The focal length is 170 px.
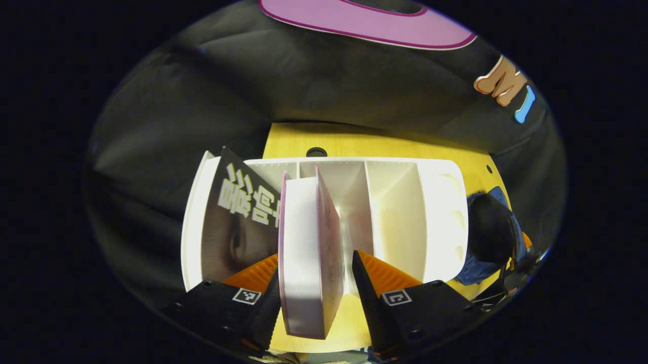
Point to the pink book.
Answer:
[304,253]

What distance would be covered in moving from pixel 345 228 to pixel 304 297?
26.4cm

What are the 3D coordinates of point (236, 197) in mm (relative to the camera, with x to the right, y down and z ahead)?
(-76, 12, 125)

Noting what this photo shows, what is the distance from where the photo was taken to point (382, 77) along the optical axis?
21.6cm

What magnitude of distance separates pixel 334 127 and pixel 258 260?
0.480 metres

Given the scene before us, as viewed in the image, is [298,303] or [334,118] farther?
[334,118]

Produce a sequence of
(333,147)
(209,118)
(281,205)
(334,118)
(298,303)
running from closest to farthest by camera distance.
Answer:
(298,303) → (281,205) → (209,118) → (334,118) → (333,147)

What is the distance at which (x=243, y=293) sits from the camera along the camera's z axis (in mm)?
62

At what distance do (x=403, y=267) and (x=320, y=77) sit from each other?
414 millimetres

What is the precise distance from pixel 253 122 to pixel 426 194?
1.476ft

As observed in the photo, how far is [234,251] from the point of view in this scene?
0.109 meters

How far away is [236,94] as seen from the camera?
25.3cm

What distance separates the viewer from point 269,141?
0.459m

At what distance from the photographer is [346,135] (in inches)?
19.11

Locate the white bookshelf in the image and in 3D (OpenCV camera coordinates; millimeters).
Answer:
(445, 212), at (183, 45, 192)

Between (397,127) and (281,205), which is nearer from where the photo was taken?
(281,205)

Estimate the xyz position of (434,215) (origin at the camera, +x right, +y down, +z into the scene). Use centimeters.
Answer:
(15.4, 4.7, 18.7)

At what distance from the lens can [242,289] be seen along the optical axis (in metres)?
0.065

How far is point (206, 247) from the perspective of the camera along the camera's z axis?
8.1 cm

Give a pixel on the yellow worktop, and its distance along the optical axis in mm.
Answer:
[354,144], 471 mm
